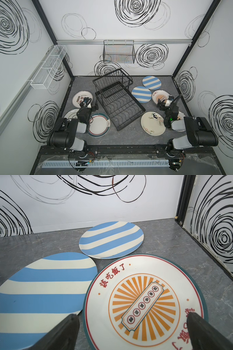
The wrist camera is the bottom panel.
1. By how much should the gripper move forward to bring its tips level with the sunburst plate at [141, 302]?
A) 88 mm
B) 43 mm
A
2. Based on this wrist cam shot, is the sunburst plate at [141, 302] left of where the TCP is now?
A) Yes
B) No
B
